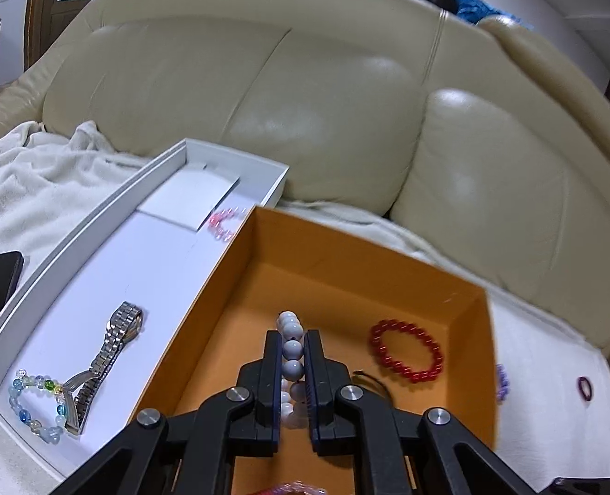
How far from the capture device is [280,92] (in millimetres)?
330

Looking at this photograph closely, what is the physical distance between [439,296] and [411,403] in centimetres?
8.9

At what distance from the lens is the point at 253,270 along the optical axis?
0.235 meters

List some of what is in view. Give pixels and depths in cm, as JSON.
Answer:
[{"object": "cream leather sofa", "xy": [335, 100], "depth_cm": 33.6}, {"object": "white tray", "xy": [70, 253], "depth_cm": 17.4}, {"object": "steel watch", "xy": [109, 355], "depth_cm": 14.9}]

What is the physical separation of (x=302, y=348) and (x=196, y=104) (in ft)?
1.138

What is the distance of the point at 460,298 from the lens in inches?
8.31

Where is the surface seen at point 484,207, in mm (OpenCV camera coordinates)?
(241, -56, 326)

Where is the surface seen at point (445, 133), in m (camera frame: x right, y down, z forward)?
(0.198, -0.162, 0.344)

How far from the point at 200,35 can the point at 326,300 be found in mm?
440

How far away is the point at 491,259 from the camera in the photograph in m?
0.329

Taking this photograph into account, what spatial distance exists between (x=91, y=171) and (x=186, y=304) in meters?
0.244

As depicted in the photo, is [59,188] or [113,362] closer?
[113,362]

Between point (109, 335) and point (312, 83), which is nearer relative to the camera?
point (109, 335)

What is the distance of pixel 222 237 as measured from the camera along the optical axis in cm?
25.9

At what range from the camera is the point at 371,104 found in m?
0.341

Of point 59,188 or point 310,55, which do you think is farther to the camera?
point 310,55

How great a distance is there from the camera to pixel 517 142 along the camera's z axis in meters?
0.318

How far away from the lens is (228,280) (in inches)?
7.42
